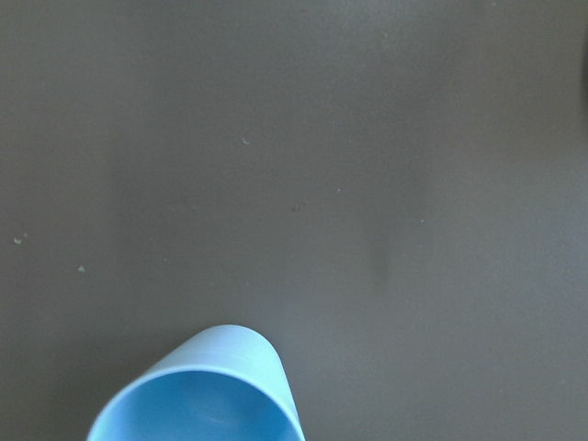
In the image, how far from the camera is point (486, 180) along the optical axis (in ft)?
0.740

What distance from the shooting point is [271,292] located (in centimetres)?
22.6

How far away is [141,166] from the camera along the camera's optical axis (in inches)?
8.76

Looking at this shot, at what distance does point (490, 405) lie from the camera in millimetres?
230

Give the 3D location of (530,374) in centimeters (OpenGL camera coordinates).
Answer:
(12.8, -8.4, -23.0)

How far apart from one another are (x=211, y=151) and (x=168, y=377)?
0.391ft

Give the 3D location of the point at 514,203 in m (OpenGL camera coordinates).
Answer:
(0.117, 0.008, -0.226)

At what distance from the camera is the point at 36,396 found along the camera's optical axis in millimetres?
226

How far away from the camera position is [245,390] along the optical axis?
0.227 meters

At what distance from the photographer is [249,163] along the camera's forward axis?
0.223 meters

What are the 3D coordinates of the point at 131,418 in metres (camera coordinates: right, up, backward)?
(-0.066, -0.081, -0.172)

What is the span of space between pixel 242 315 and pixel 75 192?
109mm

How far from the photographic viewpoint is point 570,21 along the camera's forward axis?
0.731ft

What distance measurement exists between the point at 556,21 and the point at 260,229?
0.191 metres

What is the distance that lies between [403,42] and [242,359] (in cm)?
17.5

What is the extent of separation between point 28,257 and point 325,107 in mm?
176

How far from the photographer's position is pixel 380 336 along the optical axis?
228mm

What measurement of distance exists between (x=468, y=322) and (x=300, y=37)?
17.6 cm
